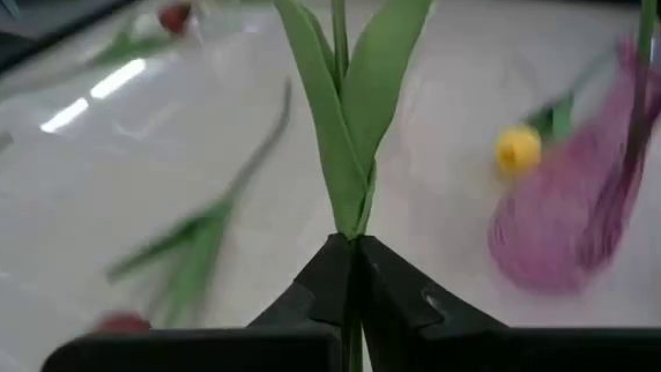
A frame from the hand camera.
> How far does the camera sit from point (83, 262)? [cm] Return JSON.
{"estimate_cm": 26.8}
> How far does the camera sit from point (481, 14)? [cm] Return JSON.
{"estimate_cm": 50.9}
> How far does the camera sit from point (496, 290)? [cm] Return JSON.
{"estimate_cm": 25.6}
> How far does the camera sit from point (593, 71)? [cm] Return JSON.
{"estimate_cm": 42.0}
